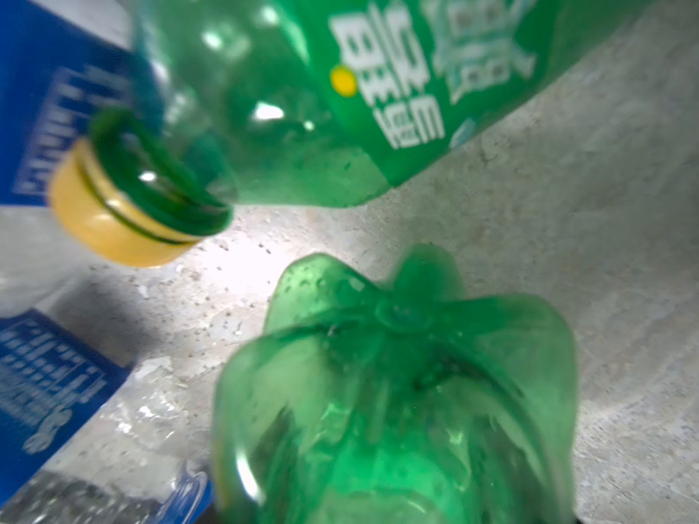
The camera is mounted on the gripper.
The camera sees point (75, 369) at a depth of 120 millimeters.
The segment joining point (269, 255) and point (185, 356) has a length of 62 millimeters.
The camera sees point (269, 255) at a depth of 113 millimeters.
Between point (168, 372) and point (79, 69), the distance is 115 millimeters.
